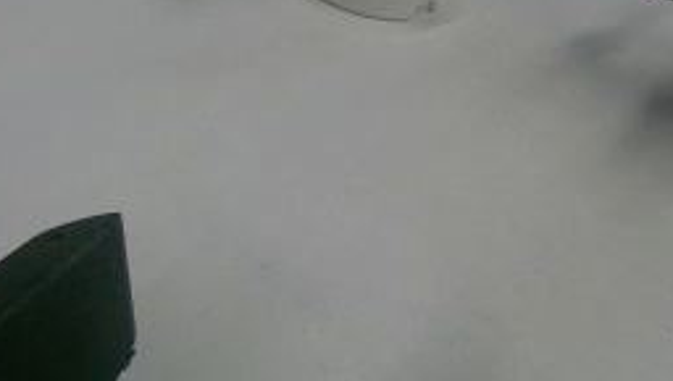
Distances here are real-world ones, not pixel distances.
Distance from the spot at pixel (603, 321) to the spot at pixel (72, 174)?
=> 20 centimetres.
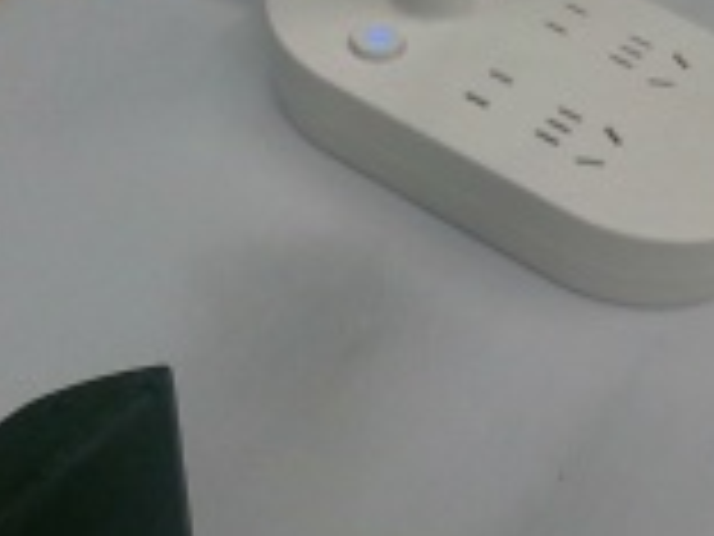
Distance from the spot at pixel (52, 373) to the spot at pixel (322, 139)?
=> 10 centimetres.
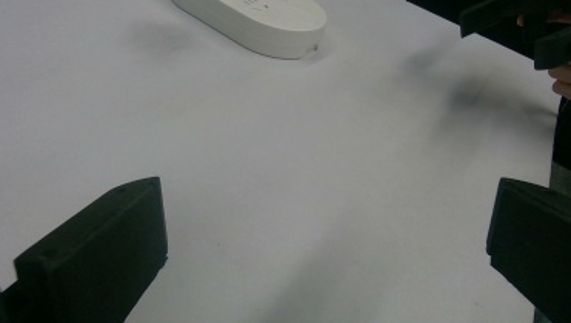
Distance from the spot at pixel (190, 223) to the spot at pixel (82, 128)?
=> 10 centimetres.
